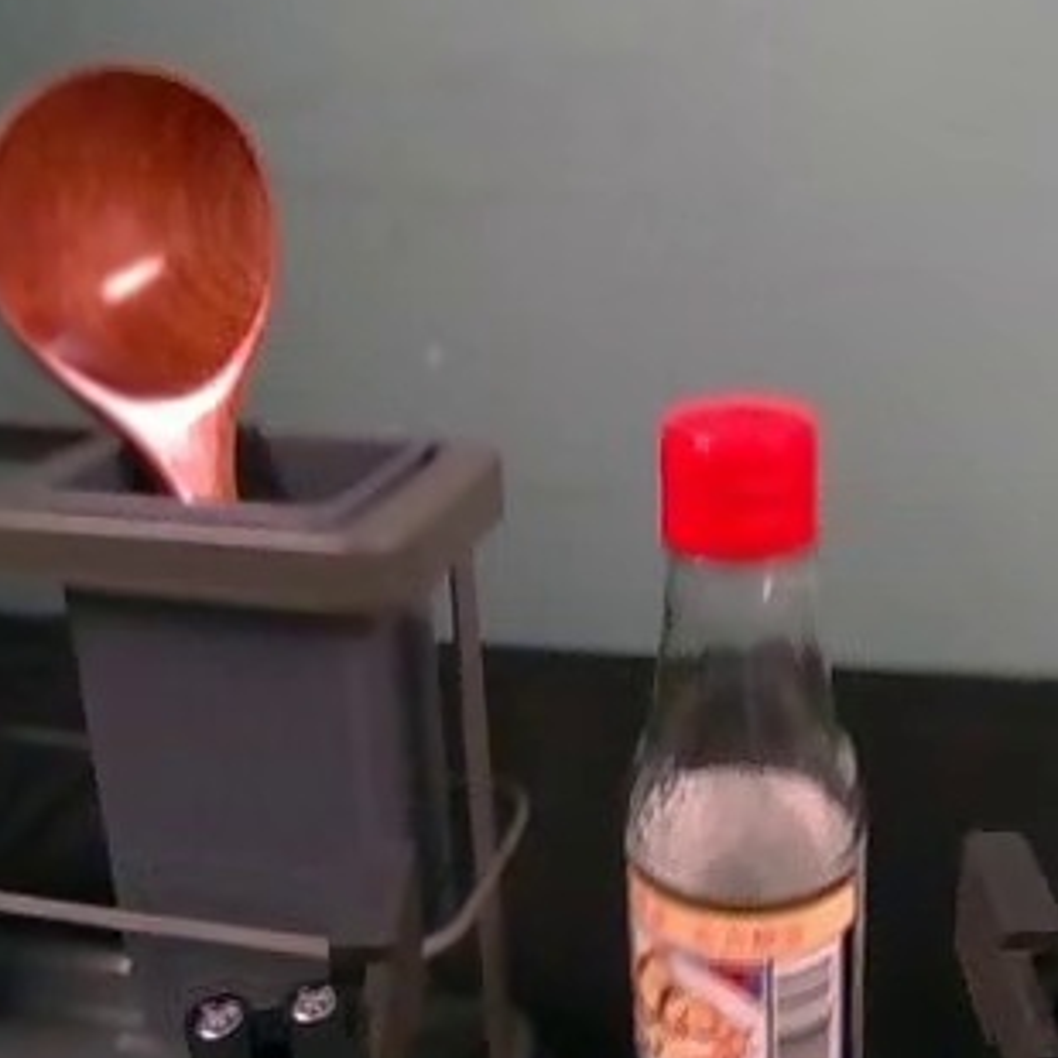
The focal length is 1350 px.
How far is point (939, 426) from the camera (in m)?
0.794
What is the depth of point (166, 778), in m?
0.259
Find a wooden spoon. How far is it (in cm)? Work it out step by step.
Location: (124, 196)
Opposite edges: (92, 404), (155, 71)
Apparent span = √((155 − 92)² + (404 − 71)²) = 339 px
Physical span ≈ 6.8 cm
Distance from the camera = focal length × physical span ÷ apparent span = 1350 × 6.8 ÷ 339 = 27.1 cm
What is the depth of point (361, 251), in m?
0.836
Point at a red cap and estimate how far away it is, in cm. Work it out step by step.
Location: (741, 453)
Opposite edges: (739, 398), (739, 559)
Apparent span = 559 − 398 = 161 px
Physical span ≈ 2.9 cm
Distance from the camera = focal length × physical span ÷ apparent span = 1350 × 2.9 ÷ 161 = 24.3 cm
